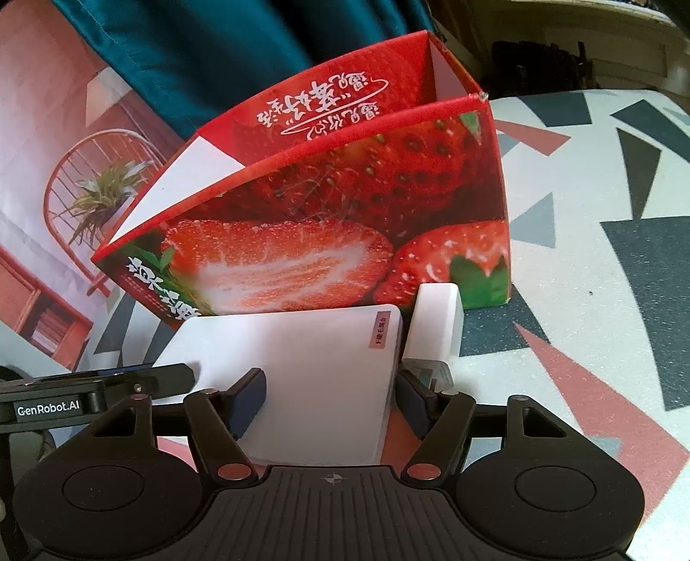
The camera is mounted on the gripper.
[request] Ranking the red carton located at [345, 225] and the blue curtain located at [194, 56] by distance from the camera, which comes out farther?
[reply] the blue curtain
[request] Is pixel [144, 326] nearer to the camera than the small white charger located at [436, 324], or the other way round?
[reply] the small white charger located at [436, 324]
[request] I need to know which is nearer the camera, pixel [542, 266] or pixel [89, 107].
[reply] pixel [542, 266]
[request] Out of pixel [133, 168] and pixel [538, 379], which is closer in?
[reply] pixel [538, 379]
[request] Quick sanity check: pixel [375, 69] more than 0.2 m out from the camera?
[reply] yes
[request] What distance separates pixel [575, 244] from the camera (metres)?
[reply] 0.17 m
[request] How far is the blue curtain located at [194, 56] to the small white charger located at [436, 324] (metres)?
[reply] 0.46 m
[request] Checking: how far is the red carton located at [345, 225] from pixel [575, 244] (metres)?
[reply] 0.16 m
